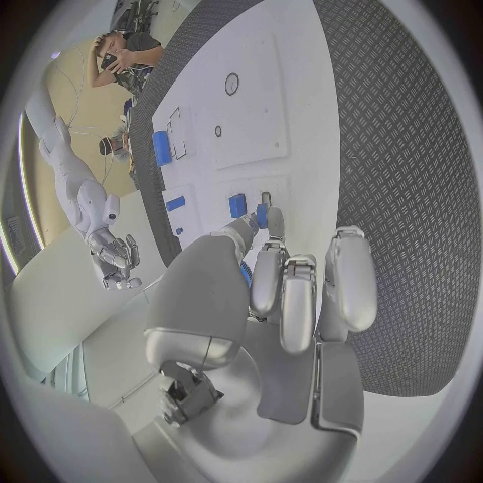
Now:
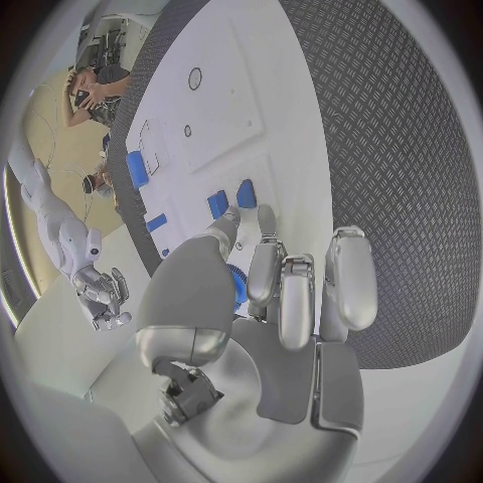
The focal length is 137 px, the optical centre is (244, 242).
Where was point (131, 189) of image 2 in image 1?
[152, 164]
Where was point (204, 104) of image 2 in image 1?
[237, 111]
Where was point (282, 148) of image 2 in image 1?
[301, 174]
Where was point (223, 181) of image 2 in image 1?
[245, 186]
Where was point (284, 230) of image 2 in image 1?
[293, 243]
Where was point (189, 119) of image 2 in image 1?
[221, 120]
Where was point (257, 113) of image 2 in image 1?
[284, 137]
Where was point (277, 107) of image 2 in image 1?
[303, 136]
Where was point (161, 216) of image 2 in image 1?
[180, 199]
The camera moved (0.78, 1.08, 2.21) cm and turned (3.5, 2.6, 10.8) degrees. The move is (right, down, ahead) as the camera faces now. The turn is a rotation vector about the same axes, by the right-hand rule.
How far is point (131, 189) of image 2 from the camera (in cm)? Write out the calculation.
In image 1: (152, 164)
Lens distortion: too large to triangulate
Depth by eye ≈ 32.0 cm
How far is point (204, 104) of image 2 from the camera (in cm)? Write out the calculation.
In image 1: (237, 111)
Lens distortion: too large to triangulate
Depth by eye ≈ 11.9 cm
